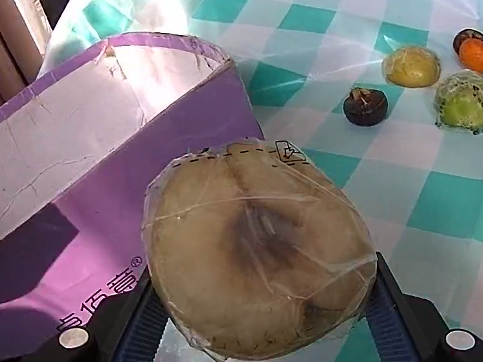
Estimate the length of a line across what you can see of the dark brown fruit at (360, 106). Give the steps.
Real span ≈ 4.0 cm
Edge pixels: (343, 106), (388, 106)
Span in the image = 388 - 343 = 45 px
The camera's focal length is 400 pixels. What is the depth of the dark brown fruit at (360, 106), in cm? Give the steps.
Depth = focal length · real span / span in the image = 400 · 4.0 / 45 = 35.6 cm
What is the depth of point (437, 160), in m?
0.29
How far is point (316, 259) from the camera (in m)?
0.10
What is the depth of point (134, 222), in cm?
20.3
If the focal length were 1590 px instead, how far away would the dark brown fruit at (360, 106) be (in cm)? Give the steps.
Depth = focal length · real span / span in the image = 1590 · 4.0 / 45 = 141.3 cm
